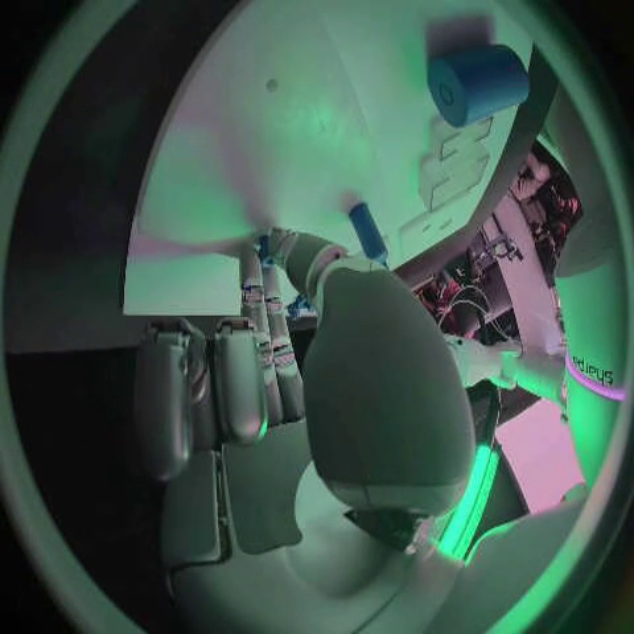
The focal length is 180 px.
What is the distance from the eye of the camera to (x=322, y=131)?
69 millimetres

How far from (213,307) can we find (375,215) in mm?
191

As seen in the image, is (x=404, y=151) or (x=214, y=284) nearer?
(x=404, y=151)

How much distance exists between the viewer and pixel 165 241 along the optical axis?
0.080 m

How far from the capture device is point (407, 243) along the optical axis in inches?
9.36

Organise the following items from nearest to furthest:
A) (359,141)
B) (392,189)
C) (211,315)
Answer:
(359,141) → (392,189) → (211,315)

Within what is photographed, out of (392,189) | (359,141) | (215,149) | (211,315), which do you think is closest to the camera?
(215,149)

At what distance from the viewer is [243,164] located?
69mm

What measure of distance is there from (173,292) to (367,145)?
0.565 ft

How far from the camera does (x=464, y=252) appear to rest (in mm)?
516

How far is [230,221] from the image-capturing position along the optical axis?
9.5 centimetres

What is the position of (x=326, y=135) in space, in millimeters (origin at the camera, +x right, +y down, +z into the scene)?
(7, -73, 71)

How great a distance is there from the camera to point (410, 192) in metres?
0.137

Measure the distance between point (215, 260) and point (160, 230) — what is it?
0.049 metres

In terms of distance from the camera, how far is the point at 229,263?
13.1 centimetres

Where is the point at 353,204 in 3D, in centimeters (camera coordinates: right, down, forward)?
(3.2, -7.1, 12.7)

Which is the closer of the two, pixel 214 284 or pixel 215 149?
pixel 215 149

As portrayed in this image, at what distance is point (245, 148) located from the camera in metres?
0.062

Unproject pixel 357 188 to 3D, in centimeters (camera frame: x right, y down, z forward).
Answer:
(3.2, -7.4, 11.3)

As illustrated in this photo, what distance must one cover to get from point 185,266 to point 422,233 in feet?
0.925

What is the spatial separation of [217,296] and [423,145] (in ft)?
0.701

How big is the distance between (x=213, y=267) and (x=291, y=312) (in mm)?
174

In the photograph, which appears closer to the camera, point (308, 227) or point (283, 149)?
point (283, 149)
